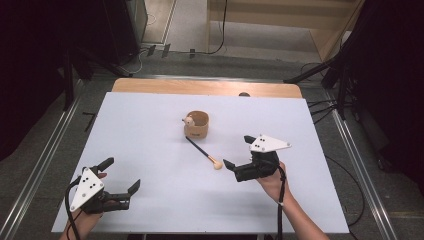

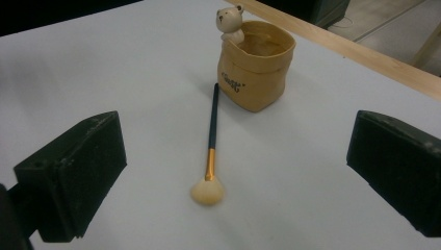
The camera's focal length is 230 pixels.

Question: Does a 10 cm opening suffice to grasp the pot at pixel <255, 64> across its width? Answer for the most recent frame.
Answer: Yes

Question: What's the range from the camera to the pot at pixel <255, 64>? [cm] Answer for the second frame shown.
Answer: Roughly 22.1 cm

